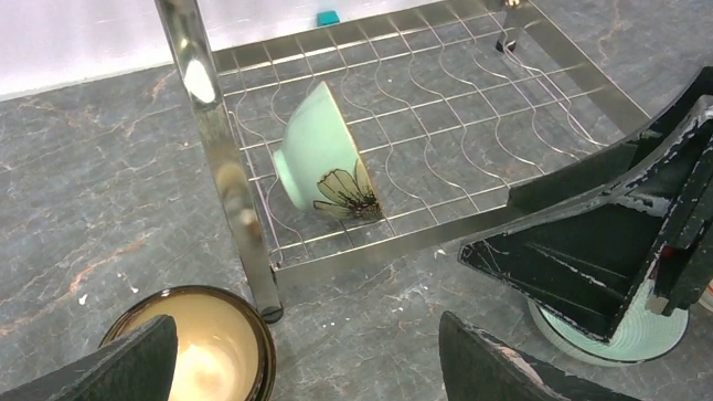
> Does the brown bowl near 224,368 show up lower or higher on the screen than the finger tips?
In the picture, the brown bowl near 224,368 appears lower than the finger tips.
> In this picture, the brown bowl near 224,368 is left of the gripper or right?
Should be left.
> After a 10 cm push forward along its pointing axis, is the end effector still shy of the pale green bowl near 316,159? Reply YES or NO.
YES
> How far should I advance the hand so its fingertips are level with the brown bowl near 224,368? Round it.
Roughly 9 cm ahead of the tips.
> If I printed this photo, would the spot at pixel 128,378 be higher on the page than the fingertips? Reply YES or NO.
NO.
